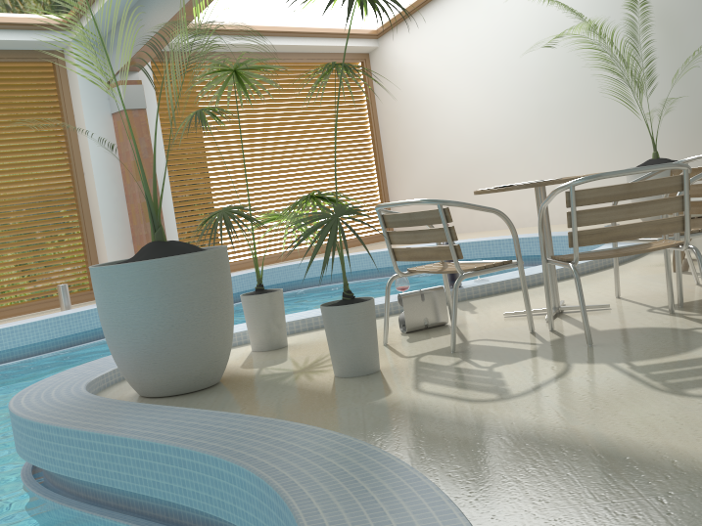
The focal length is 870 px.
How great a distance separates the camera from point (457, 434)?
109 inches

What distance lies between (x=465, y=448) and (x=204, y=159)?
31.9 feet

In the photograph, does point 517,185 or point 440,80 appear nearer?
point 517,185

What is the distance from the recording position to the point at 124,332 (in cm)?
384

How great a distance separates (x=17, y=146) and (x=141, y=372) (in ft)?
22.8

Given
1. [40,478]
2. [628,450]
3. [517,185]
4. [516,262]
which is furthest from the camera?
[517,185]

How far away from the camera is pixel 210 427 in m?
2.94

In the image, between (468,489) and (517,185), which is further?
(517,185)

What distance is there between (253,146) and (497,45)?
12.2ft

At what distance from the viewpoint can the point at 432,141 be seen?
1332 centimetres

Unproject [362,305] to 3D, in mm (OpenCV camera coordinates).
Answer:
(50, 187, 3811)

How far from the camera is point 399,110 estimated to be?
13665 millimetres

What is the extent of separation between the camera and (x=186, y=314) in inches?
151

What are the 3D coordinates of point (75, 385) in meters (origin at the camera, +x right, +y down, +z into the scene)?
(-1.33, 0.60, 4.13)

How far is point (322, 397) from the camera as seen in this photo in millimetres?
3528

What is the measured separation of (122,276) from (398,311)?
2293 millimetres

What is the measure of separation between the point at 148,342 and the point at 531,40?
937 cm

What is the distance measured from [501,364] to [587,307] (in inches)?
48.3

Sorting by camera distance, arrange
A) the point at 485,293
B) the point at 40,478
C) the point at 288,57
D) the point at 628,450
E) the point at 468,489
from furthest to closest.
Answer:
the point at 288,57 > the point at 485,293 > the point at 40,478 > the point at 628,450 > the point at 468,489

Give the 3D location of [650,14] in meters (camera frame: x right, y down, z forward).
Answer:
(3.60, -3.00, 10.76)

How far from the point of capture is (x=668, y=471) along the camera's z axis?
221 cm

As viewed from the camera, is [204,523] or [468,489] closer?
[468,489]

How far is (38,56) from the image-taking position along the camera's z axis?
9906mm
